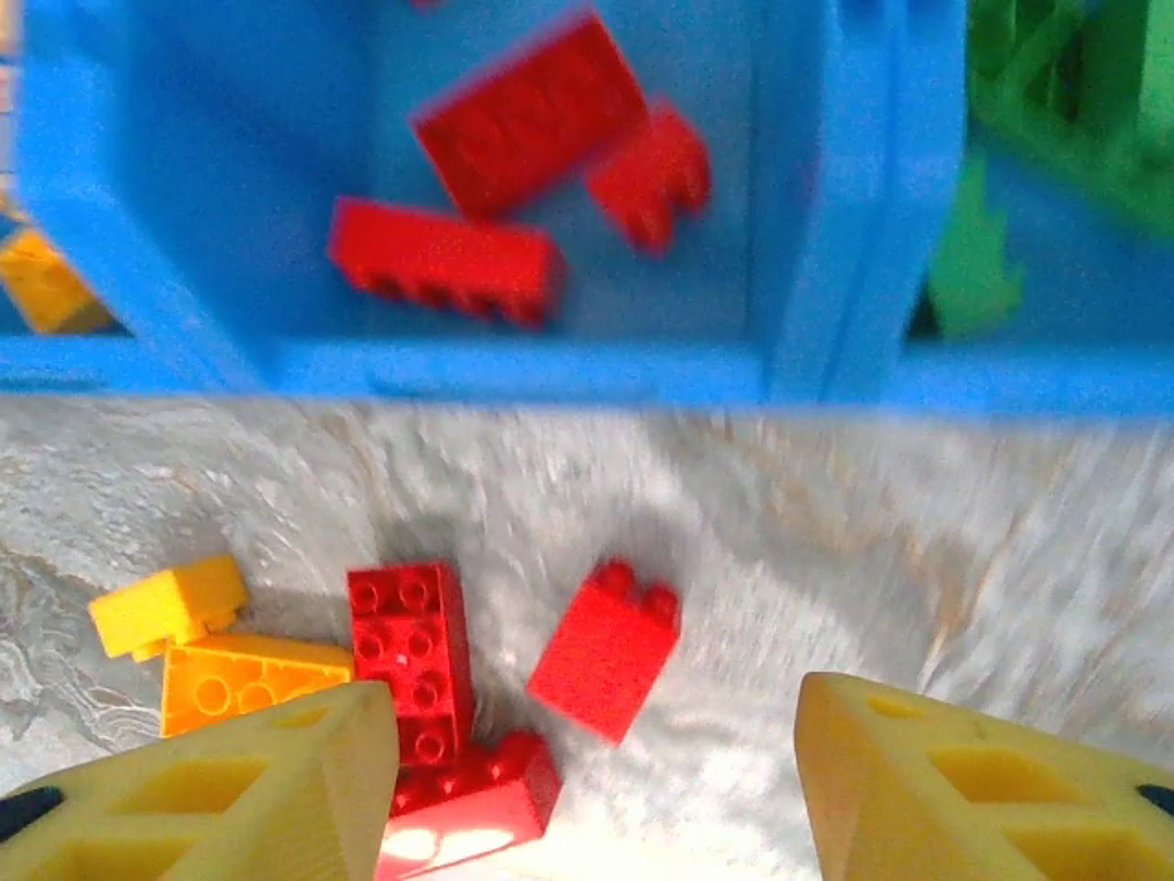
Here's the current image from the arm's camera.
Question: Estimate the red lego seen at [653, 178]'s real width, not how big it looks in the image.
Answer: 1.3 inches

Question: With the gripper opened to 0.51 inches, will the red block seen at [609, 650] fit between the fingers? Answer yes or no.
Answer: No

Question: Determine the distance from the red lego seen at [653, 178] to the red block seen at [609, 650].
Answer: 5.2 inches

